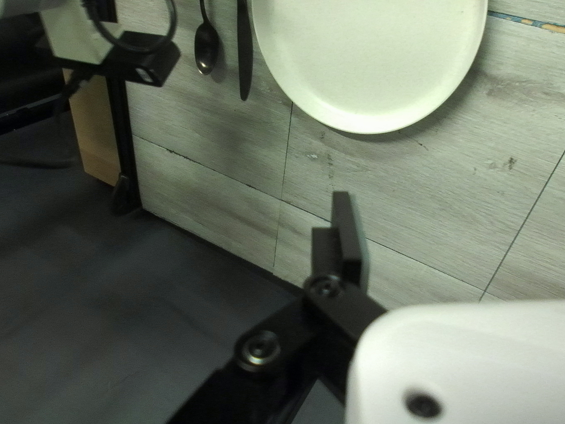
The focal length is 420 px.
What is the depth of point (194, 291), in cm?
76.8
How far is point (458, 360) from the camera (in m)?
0.071
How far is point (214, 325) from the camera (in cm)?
73.1
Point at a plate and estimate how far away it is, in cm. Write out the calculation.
Position in the image: (377, 55)
Edge pixels: (267, 67), (470, 67)
Span in the image = 470 - 267 = 203 px
Physical span: about 23.1 cm
Distance from the camera = focal length * physical span / span in the image = 420 * 23.1 / 203 = 47.8 cm
